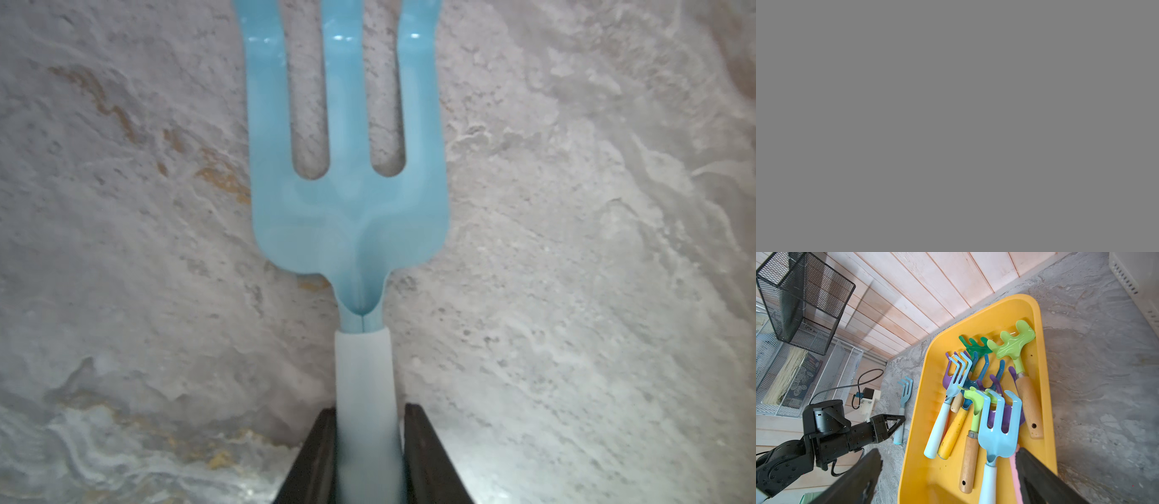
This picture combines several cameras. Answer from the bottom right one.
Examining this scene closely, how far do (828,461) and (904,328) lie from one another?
442 mm

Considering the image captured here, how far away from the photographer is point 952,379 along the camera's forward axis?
0.315m

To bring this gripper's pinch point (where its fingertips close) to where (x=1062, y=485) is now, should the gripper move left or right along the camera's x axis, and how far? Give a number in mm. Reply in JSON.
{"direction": "right", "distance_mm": 47}

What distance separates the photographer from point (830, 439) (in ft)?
1.020

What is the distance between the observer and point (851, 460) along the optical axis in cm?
68.8

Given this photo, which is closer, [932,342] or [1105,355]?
[1105,355]

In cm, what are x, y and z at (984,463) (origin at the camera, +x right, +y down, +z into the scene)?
(5.6, 13.4, 23.2)

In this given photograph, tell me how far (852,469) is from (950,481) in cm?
23.7

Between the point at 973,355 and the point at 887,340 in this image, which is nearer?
the point at 973,355

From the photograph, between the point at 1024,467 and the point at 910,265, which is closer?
the point at 1024,467

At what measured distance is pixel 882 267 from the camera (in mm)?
369

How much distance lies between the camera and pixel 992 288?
375 mm

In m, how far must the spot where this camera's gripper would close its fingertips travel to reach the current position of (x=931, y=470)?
0.244

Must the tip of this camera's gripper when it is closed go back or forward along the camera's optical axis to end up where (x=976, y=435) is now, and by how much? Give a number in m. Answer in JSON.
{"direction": "forward", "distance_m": 0.140}

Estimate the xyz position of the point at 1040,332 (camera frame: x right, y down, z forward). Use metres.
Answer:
(0.108, -0.049, 0.168)

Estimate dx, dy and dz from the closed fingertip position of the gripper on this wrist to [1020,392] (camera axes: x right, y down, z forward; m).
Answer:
(0.103, -0.029, 0.110)

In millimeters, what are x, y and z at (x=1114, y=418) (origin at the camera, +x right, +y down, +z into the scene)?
(180, 43, 154)

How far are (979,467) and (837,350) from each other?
0.725m

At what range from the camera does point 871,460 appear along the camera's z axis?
0.086 metres

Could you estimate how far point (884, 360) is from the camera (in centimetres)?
80.1

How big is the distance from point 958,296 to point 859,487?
17.51 inches

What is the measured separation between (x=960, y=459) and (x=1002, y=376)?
0.165 meters

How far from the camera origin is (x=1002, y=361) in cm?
24.3

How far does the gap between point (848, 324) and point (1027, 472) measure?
0.725m

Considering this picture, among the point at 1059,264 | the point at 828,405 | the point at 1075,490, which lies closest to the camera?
the point at 1075,490

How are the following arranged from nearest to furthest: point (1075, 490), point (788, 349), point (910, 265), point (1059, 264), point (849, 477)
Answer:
point (849, 477)
point (1075, 490)
point (1059, 264)
point (910, 265)
point (788, 349)

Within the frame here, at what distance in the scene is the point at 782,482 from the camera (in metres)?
0.255
